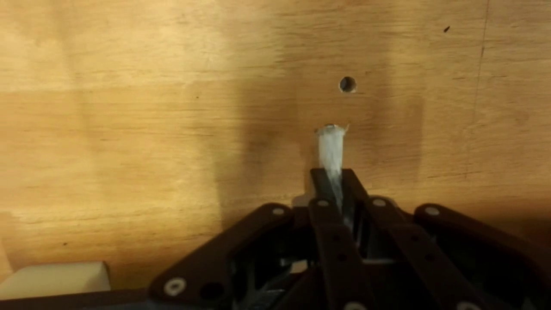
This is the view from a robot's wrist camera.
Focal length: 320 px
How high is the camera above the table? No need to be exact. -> 196 mm
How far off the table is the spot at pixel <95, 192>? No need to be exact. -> 0 mm
